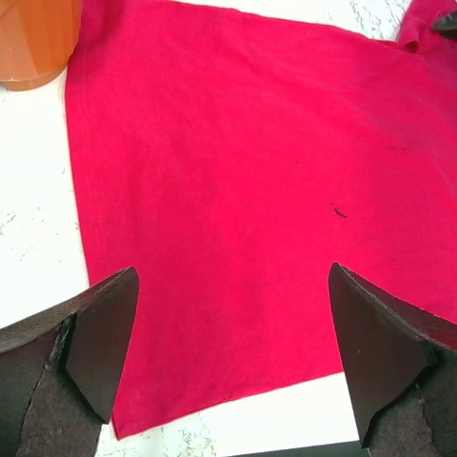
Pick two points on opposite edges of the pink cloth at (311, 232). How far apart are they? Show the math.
True size ≈ 42.8 cm
Endpoints: (279, 20), (332, 372)
Size in pixels = √((332 - 279)² + (372 - 20)²) = 356 px
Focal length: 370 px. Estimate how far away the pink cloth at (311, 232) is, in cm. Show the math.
Depth = focal length × true size / size in pixels = 370 × 42.8 / 356 = 44.5 cm
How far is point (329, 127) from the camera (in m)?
0.458
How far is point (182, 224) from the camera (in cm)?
37.2
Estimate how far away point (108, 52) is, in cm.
38.5
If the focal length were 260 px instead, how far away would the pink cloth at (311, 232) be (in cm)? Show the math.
Depth = focal length × true size / size in pixels = 260 × 42.8 / 356 = 31.3 cm
